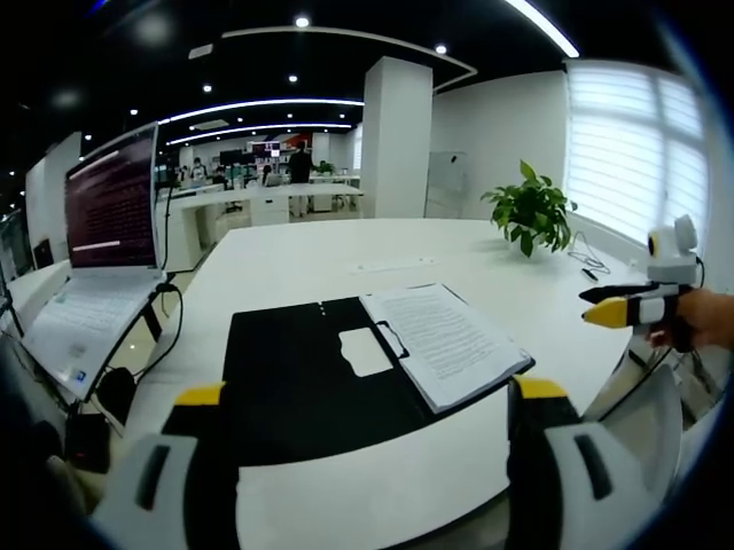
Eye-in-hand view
I'd like to know the distance between the surface at [322, 110] and the surface at [337, 369]. (in inches)
Answer: 270.4 in
I'd like to know the distance between the surface at [390, 332] and the surface at [337, 393]. (in inches)
Answer: 5.7 in
I'd like to know the distance between the surface at [268, 418] and the surface at [487, 135]. (in inches)
Answer: 139.6 in
